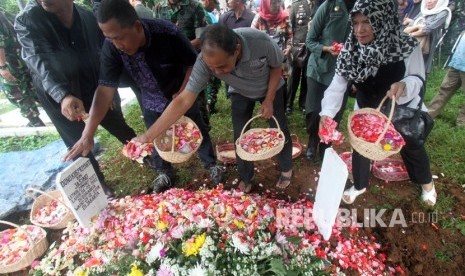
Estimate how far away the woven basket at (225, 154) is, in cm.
370.6
